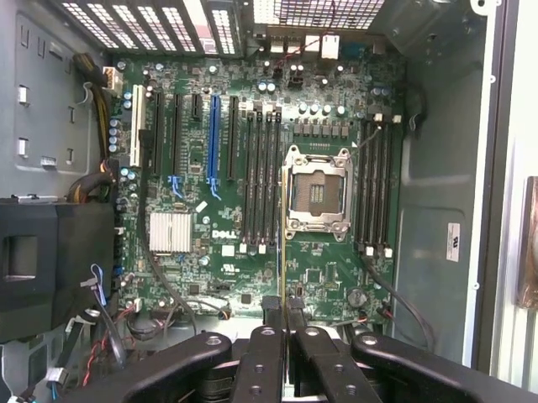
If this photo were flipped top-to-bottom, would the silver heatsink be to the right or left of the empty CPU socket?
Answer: left
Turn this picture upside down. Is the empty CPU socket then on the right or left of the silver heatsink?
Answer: left
